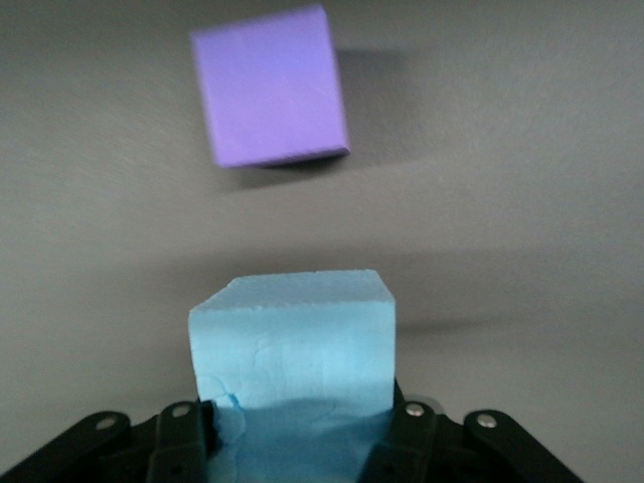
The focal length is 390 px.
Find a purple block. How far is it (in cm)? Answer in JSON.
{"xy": [270, 86], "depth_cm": 17.3}
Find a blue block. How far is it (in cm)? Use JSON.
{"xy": [292, 352], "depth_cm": 11.1}
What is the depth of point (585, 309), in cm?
23.9
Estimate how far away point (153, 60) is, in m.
0.236
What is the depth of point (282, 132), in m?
0.177
